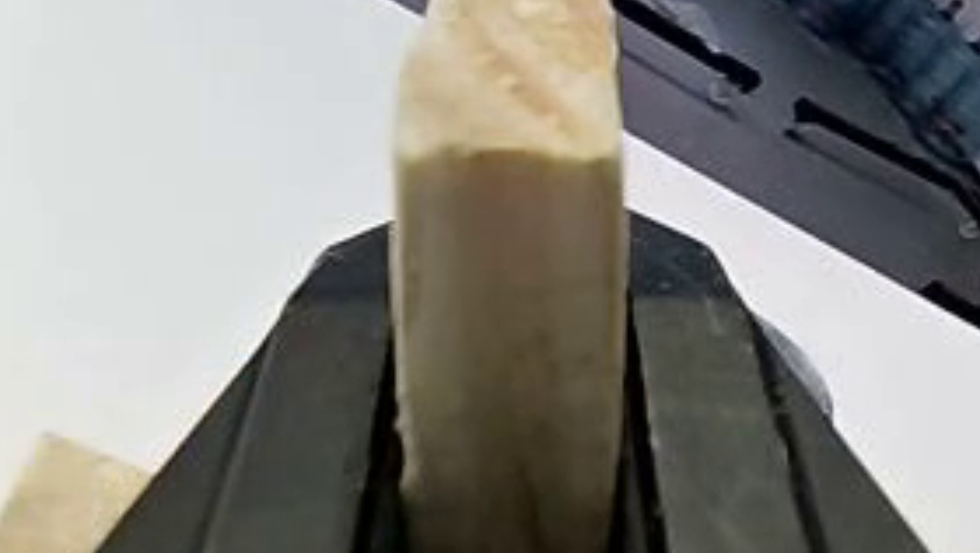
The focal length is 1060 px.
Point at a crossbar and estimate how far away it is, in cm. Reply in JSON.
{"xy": [509, 180], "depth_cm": 5.9}
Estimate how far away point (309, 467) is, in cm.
6.3
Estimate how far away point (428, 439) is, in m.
0.06
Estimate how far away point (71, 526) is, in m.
0.18
